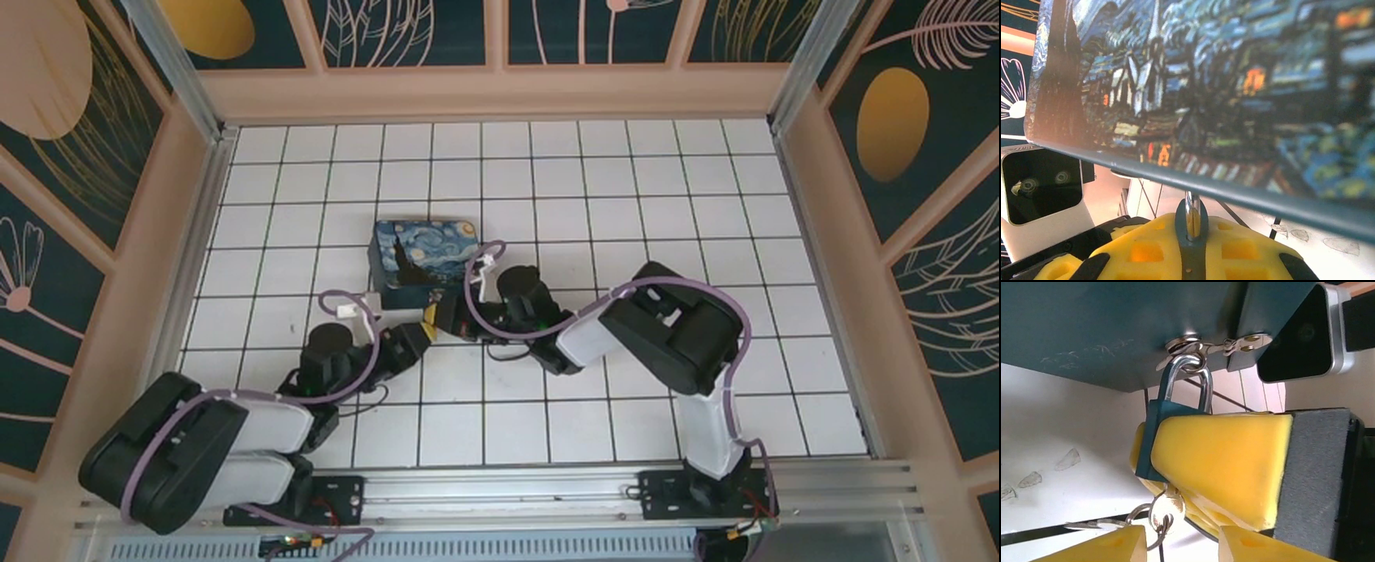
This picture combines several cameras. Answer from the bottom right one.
How far from the camera would you say the small padlock at pixel [1149, 441] is? Tell me briefly.
Looks like 9.6 centimetres.
How far from the camera would you say point [1177, 489] is? Tell me briefly.
Looks like 10.1 centimetres.
How far from the camera would you say the key at pixel [1163, 507] is? Tell me briefly.
Looks like 10.3 centimetres.
How far from the camera would you say point [1369, 549] is? Tell me briefly.
Looks like 11.5 centimetres.
